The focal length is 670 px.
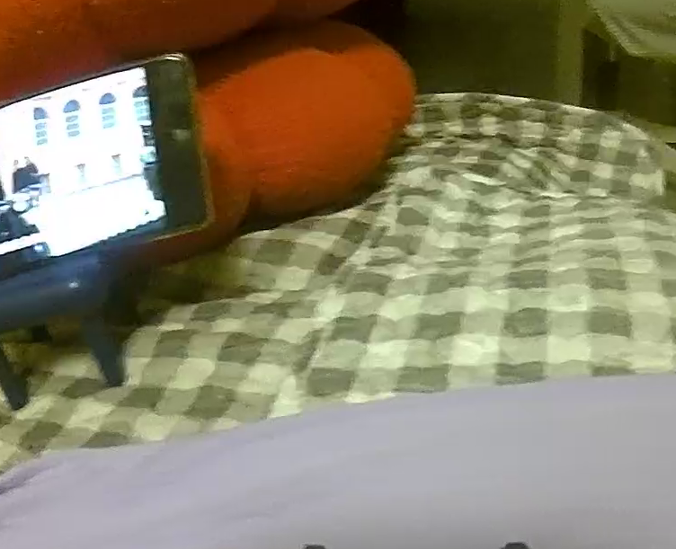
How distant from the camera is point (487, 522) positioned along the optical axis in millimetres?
173

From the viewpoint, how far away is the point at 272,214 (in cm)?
39.2

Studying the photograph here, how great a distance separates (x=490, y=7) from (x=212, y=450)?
1.502 feet

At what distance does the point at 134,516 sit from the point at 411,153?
14.37 inches

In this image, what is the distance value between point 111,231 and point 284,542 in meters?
0.16

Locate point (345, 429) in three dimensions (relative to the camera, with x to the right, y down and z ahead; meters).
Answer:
(0.002, 0.050, 0.213)

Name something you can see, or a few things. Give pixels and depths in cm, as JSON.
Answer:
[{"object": "grey-and-white checked blanket", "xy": [511, 291], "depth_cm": 27.5}, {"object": "lavender garment", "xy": [421, 480], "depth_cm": 18.9}, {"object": "smartphone", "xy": [40, 188], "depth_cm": 27.2}, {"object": "small dark tripod stand", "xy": [48, 318], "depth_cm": 26.4}]

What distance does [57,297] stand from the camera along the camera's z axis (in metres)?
0.26

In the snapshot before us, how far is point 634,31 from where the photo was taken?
42.46 inches

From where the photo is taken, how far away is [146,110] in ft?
0.90

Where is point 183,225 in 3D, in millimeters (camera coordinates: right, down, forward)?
(-64, -21, 277)

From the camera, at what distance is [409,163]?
18.93 inches

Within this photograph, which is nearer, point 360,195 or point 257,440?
point 257,440

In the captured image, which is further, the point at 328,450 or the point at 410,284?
the point at 410,284

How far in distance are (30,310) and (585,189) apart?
0.42 metres

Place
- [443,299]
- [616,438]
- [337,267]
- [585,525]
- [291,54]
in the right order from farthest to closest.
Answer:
[291,54], [337,267], [443,299], [616,438], [585,525]

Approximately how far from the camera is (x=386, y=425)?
0.21 meters

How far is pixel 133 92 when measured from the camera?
273 mm
